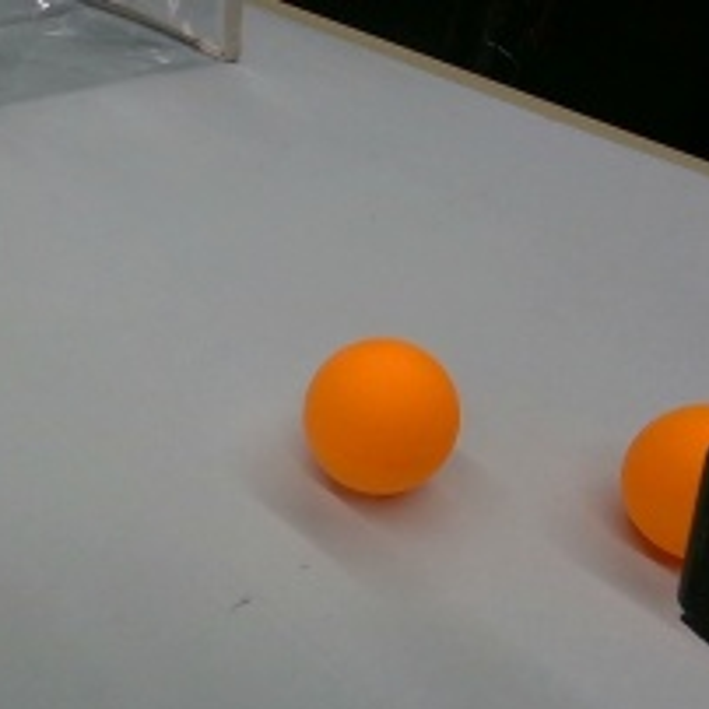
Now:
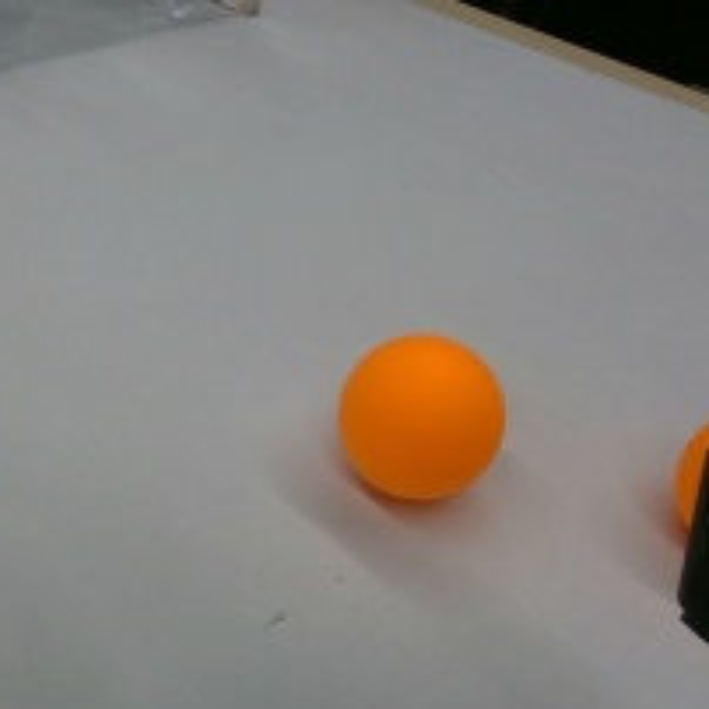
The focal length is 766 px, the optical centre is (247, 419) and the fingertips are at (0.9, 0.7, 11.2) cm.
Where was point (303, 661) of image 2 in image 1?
[270, 645]
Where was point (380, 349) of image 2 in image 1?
[344, 351]
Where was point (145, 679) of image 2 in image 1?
[121, 666]
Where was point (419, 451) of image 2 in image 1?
[380, 446]
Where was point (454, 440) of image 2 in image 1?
[412, 436]
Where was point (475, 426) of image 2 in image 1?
[432, 423]
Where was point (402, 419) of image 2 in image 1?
[364, 417]
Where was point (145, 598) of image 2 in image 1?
[121, 589]
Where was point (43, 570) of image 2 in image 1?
[26, 565]
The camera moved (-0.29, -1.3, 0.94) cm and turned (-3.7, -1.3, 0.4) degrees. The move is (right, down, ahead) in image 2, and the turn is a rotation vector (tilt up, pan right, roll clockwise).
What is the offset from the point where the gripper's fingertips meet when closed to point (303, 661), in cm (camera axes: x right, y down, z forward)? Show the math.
Same point in image 1: (270, 645)
Lens distortion: small
Corrected for the turn = (270, 645) rotated by (3.7, 1.3, -0.4) degrees = (288, 592)
Shift in y = 592 − 661 = -69 px
Pixels from centre = 592 − 419 = 173 px
Depth = (focal length × move down − pixels from centre × move ahead) / shift = (766 × (-1.3) − 173 × 0.94) / (-69) = (-995.8 − 162.62) / (-69) = -1158.42 / (-69) = 16.8 cm
Right of the camera = (x − centre x) × depth / focal length = (303 − 247) × 16.8 / 766 = 1.2 cm
Down from the camera = (y − centre y) × depth / focal length = (661 − 419) × 16.8 / 766 = 5.3 cm
From the fingertips = (right, down, depth) − fingertips = (1.2, 5.3, 16.8) − (0.9, 0.7, 11.2) = (0.3, 4.6, 5.6) cm
Between the fingers? no
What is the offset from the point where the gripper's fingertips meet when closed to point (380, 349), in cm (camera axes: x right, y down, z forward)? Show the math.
Same point in image 1: (344, 351)
Lens distortion: small
Corrected for the turn = (344, 351) rotated by (3.7, 1.3, -0.4) degrees = (362, 300)
Shift in y = 300 − 349 = -49 px
Pixels from centre = 300 − 419 = -119 px
Depth = (focal length × move down − pixels from centre × move ahead) / shift = (766 × (-1.3) − (-119) × 0.94) / (-49) = (-995.8 − (-111.86)) / (-49) = -883.94 / (-49) = 18.0 cm
Right of the camera = (x − centre x) × depth / focal length = (380 − 247) × 18.0 / 766 = 3.1 cm
Down from the camera = (y − centre y) × depth / focal length = (349 − 419) × 18.0 / 766 = -1.6 cm
From the fingertips = (right, down, depth) − fingertips = (3.1, -1.6, 18.0) − (0.9, 0.7, 11.2) = (2.2, -2.3, 6.8) cm
Between the fingers? no
